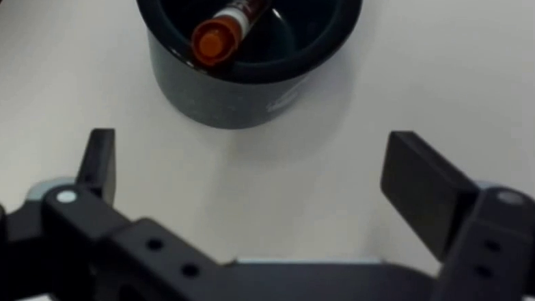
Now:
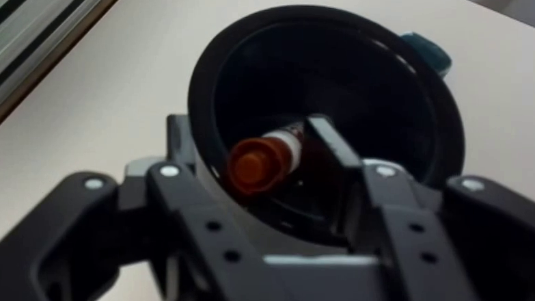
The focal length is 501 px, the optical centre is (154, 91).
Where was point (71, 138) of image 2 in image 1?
[44, 39]
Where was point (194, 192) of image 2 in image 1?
on the gripper
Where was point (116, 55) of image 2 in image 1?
out of view
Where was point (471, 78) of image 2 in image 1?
out of view
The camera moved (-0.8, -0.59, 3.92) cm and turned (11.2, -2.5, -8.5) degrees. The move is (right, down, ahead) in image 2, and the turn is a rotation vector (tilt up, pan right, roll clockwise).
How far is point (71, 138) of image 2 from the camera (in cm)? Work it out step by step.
Same point in image 1: (44, 39)
Lens distortion: small
Without the rotation = (44, 39) rotated by (-11.2, 2.5, 8.5) degrees = (69, 123)
Disparity in y = 123 − 138 = -15 px
Pixels from centre = 123 − 91 = 32 px
Depth = (focal length × move down − pixels from centre × move ahead) / disparity = (501 × (-0.59) − 32 × 3.92) / (-15) = (-295.59 − 125.44) / (-15) = -421.03 / (-15) = 28.1 cm
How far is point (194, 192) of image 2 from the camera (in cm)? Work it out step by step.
Same point in image 1: it moves with the camera, so can't triangulate
Depth ≈ 11.5 cm
